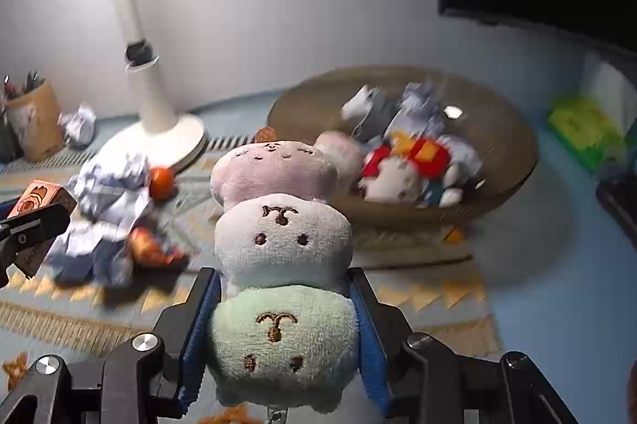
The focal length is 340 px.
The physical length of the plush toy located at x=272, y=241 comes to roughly 1.9 in.
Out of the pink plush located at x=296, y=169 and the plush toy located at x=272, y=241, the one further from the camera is the pink plush.
